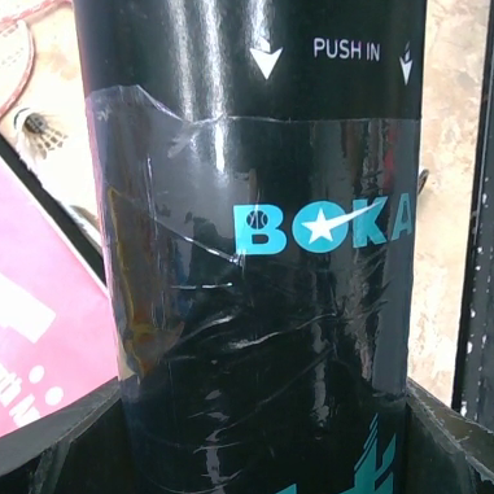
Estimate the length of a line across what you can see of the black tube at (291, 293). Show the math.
Actual size ~ 5.6 cm
Endpoints: (112, 293), (410, 293)
Apparent size = 410 - 112 = 298 px
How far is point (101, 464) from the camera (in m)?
0.10
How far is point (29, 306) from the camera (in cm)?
36.1
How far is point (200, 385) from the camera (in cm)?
8.6
